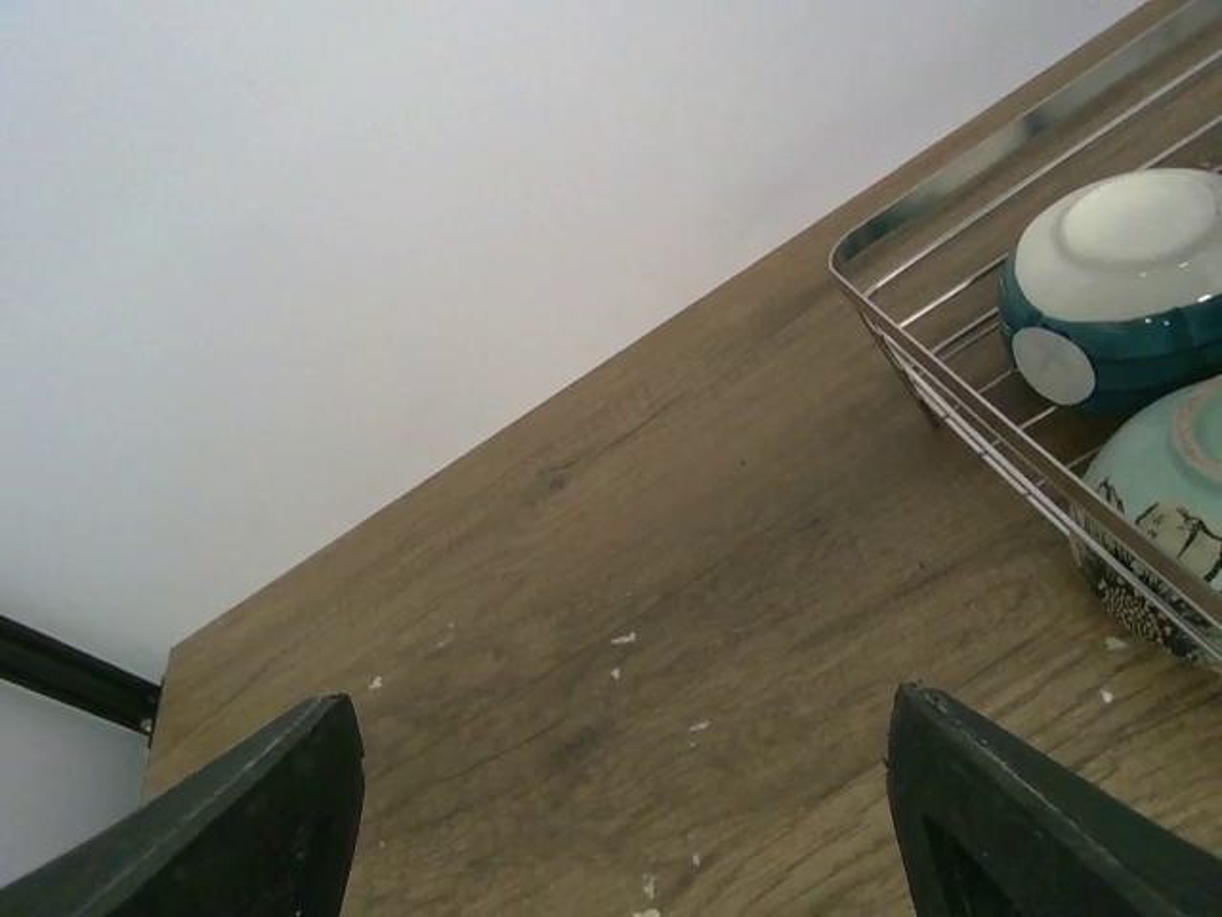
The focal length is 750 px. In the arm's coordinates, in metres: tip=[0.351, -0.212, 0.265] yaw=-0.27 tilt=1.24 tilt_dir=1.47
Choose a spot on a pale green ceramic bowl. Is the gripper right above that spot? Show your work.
Pale green ceramic bowl: at (1156, 469)
Going straight down, the gripper lands: below the image
Gap right in the image ~ 0.124 m
Gap up in the image ~ 0.136 m
Image right, in the arm's axes = (cos(yaw), sin(yaw)) = (cos(-0.27), sin(-0.27)) = (0.964, -0.267)
Image up, in the arm's axes = (-sin(yaw), cos(yaw)) = (0.267, 0.964)
Move = gap right * image right + gap up * image up = 0.124 * (0.964, -0.267) + 0.136 * (0.267, 0.964) = (0.156, 0.098) m
New position = tip + move = (0.351, -0.212) + (0.156, 0.098) = (0.507, -0.114) m
Length of the move = sqrt(0.156**2 + 0.098**2) = 0.184 m
Lined up (within 0.02 m)? 0.184 >= 0.02, so no
